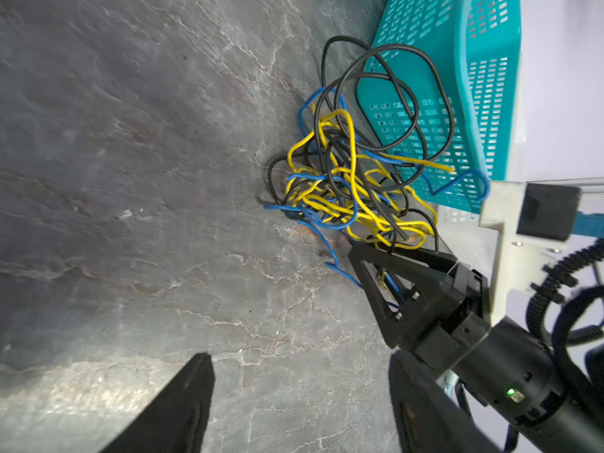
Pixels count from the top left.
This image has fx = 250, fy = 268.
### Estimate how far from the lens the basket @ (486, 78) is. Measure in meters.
about 0.419 meters

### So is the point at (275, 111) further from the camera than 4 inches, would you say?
yep

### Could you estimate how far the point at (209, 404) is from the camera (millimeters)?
about 94 millimeters

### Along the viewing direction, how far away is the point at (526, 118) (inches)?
about 23.5 inches

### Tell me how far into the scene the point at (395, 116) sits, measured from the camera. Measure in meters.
about 0.251 meters

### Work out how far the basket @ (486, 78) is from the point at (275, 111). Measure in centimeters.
about 41.8 centimeters

